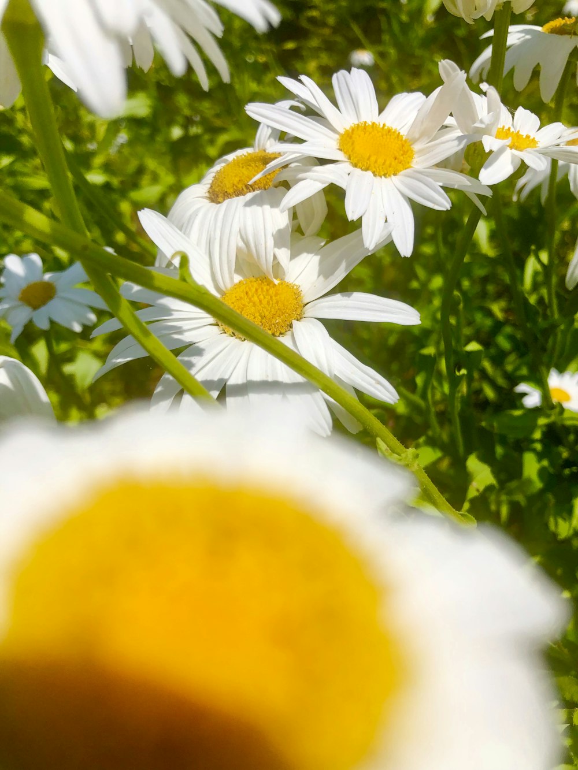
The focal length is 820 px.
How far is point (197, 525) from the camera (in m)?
0.111
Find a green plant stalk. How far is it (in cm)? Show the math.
Location: (448, 320)
Endpoints: (459, 454), (473, 209)
Apparent size = sqrt((473 - 459)^2 + (454 - 209)^2) = 245 px
Physical size ≈ 6.4 cm
Distance = focal length * physical size / apparent size = 820 * 6.4 / 245 = 21.4 cm
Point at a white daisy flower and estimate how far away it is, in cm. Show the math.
Location: (272, 314)
Endpoints: (99, 328), (415, 323)
Apparent size = sqrt((415 - 99)^2 + (328 - 323)^2) = 316 px
Physical size ≈ 8.0 cm
Distance = focal length * physical size / apparent size = 820 * 8.0 / 316 = 20.8 cm
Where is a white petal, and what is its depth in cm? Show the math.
Location: (363, 309)
Endpoints: (307, 304), (418, 313)
Apparent size = sqrt((418 - 307)^2 + (313 - 304)^2) = 111 px
Physical size ≈ 2.8 cm
Distance = focal length * physical size / apparent size = 820 * 2.8 / 111 = 20.7 cm
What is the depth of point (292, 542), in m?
0.111
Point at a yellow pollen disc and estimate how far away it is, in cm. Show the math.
Location: (266, 303)
Endpoints: (222, 296), (302, 309)
Apparent size = sqrt((302 - 222)^2 + (309 - 296)^2) = 81 px
Physical size ≈ 2.1 cm
Distance = focal length * physical size / apparent size = 820 * 2.1 / 81 = 21.3 cm
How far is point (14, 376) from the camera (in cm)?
16.2
